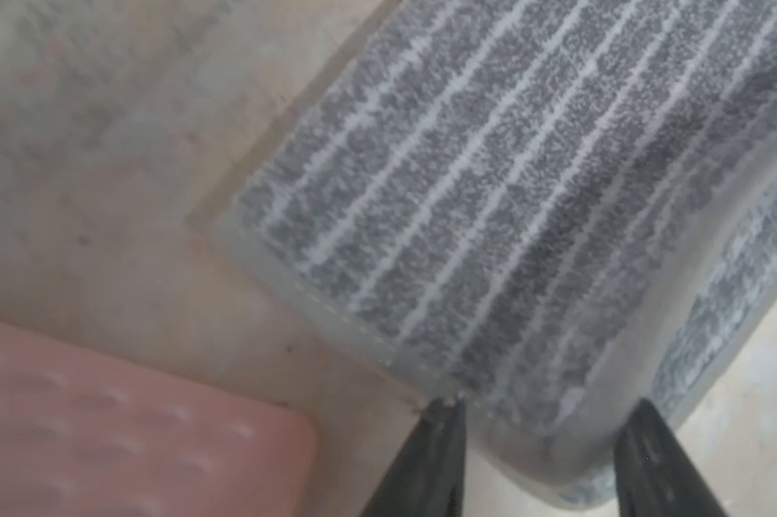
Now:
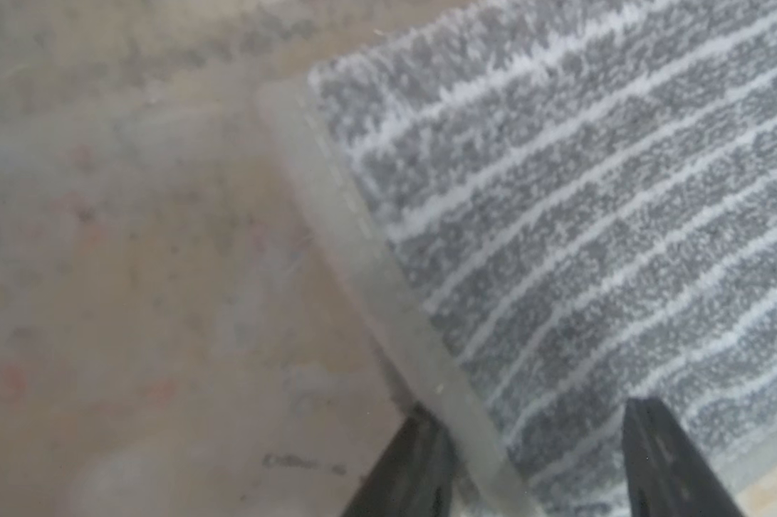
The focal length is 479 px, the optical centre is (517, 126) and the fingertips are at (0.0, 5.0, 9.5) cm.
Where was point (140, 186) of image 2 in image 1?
[213, 107]
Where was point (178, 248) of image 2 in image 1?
[249, 134]
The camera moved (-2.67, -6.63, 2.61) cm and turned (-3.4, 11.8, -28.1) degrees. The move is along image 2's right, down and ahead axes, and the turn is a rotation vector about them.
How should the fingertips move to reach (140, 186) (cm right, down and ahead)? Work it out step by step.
Same point in image 1: (213, 107)
Lens distortion: small
Without the rotation = (213, 107) rotated by (3.4, -11.8, 28.1) degrees = (114, -120)
Disparity in y = -120 - 186 = -306 px
Pixels from centre = -120 - 126 = -246 px
Depth = (focal length · move down - pixels from centre · move ahead) / disparity = (479 · (-6.63) - (-246) · 2.61) / (-306) = (-3175.77 - (-642.06)) / (-306) = -2533.71 / (-306) = 8.3 cm
Right of the camera = (x - centre x) · depth / focal length = (140 - 517) · 8.3 / 479 = -6.5 cm
Down from the camera = (y - centre y) · depth / focal length = (186 - 126) · 8.3 / 479 = 1.0 cm
From the fingertips = (right, down, depth) - fingertips = (-6.5, 1.0, 8.3) - (0.0, 5.0, 9.5) = (-6.5, -4.0, -1.2) cm
Between the fingers? no
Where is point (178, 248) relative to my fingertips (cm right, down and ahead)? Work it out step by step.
Same point in image 1: (249, 134)
Lens distortion: small
Without the rotation = (249, 134) rotated by (3.4, -11.8, 28.1) degrees = (143, -69)
Disparity in y = -69 - 248 = -317 px
Pixels from centre = -69 - 126 = -195 px
Depth = (focal length · move down - pixels from centre · move ahead) / disparity = (479 · (-6.63) - (-195) · 2.61) / (-317) = (-3175.77 - (-508.95)) / (-317) = -2666.82 / (-317) = 8.4 cm
Right of the camera = (x - centre x) · depth / focal length = (178 - 517) · 8.4 / 479 = -5.9 cm
Down from the camera = (y - centre y) · depth / focal length = (248 - 126) · 8.4 / 479 = 2.1 cm
From the fingertips = (right, down, depth) - fingertips = (-5.9, 2.1, 8.4) - (0.0, 5.0, 9.5) = (-5.9, -2.9, -1.1) cm
Between the fingers? no
